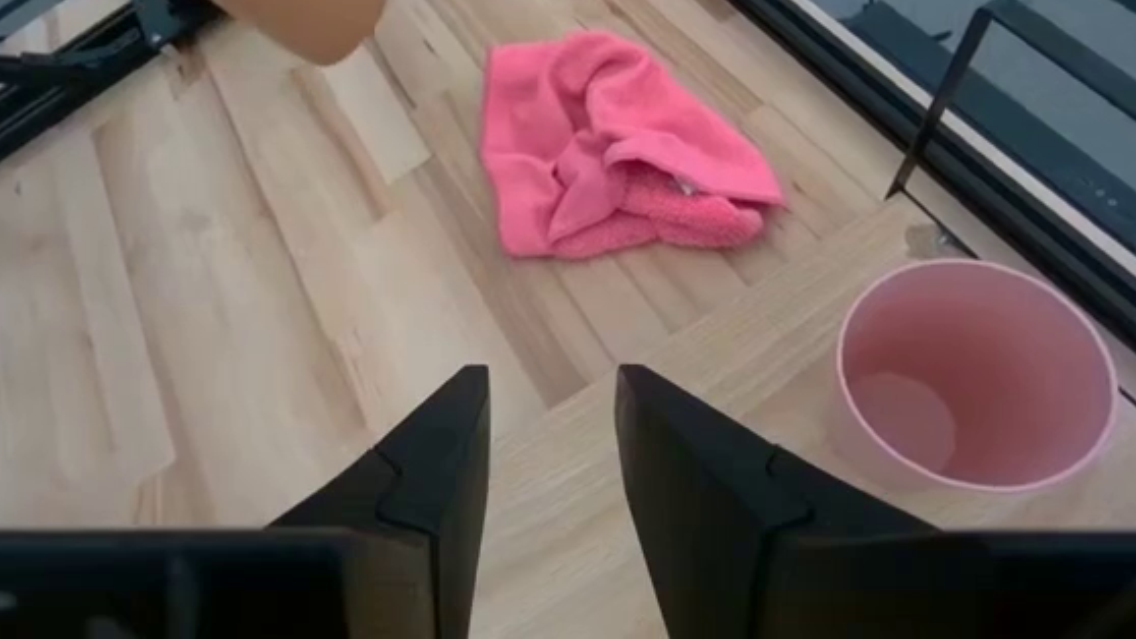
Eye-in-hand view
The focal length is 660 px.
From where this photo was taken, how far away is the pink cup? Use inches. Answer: 10.9
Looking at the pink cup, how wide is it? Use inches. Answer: 4.1
